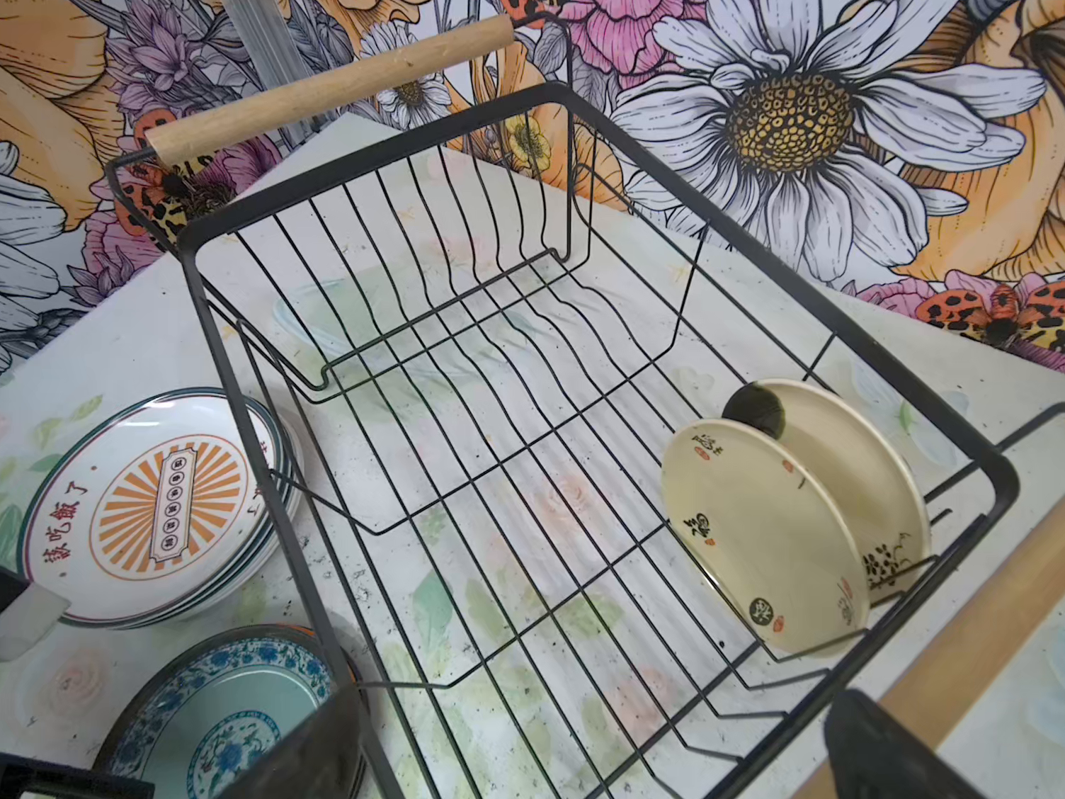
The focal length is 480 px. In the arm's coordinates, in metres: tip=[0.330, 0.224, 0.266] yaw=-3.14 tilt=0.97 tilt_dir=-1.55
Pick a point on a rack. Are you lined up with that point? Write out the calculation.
Rack: at (325, 91)
Going straight down, the gripper lands at: (597, 722)
Gap right in the image ≈ -0.177 m
Gap up in the image ≈ 0.346 m
Image right, in the arm's axes = (cos(yaw), sin(yaw)) = (cos(-3.14), sin(-3.14)) = (-1.000, -0.002)
Image up, in the arm's axes = (-sin(yaw), cos(yaw)) = (0.002, -1.000)
Move = gap right × image right + gap up × image up = -0.177 × (-1.000, -0.002) + 0.346 × (0.002, -1.000) = (0.178, -0.346) m
New position = tip + move = (0.330, 0.224) + (0.178, -0.346) = (0.508, -0.122) m
Distance to move = √(0.178² + (-0.346)²) = 0.389 m
Lined up (within 0.02 m)? 0.389 ≥ 0.02, so no
